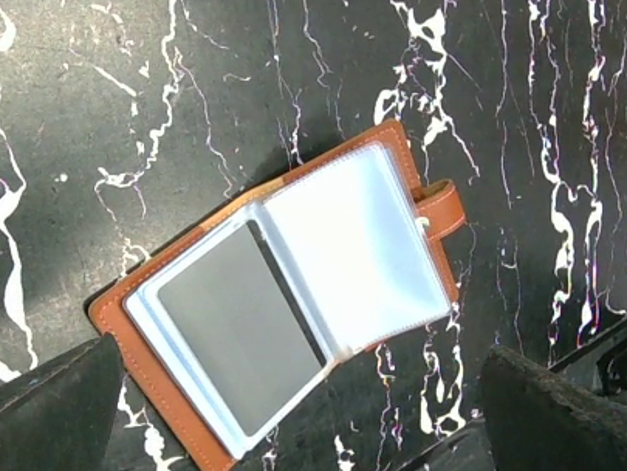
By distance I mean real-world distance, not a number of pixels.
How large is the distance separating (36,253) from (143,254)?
4.1 cm

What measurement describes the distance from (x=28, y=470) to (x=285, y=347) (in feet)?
0.60

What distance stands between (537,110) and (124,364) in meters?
0.29

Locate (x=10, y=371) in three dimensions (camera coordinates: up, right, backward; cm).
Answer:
(-5.0, -11.1, -21.7)

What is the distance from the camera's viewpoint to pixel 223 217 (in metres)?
0.26

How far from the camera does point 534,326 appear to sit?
42.0 centimetres

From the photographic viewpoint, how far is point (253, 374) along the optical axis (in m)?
0.27

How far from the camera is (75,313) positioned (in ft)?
0.75

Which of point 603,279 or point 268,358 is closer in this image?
point 268,358

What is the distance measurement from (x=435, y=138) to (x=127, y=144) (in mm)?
173

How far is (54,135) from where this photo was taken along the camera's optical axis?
0.717 feet

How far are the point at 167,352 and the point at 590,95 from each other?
34.2cm

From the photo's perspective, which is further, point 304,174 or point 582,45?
point 582,45

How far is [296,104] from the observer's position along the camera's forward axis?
11.03 inches

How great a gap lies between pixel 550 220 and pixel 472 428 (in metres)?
0.15

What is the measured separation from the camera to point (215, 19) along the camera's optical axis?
0.826ft

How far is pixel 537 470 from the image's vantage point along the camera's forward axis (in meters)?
0.11

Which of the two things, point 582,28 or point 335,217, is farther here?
point 582,28

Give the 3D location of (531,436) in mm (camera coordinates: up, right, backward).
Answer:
(-38, 41, -113)

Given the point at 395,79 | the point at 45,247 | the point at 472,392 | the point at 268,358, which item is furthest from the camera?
the point at 472,392

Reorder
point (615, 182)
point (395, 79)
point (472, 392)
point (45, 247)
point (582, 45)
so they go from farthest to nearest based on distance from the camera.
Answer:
point (615, 182) > point (582, 45) > point (472, 392) > point (395, 79) > point (45, 247)

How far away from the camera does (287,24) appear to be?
272 mm

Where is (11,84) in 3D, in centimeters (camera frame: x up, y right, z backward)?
(5.1, -10.3, -20.9)
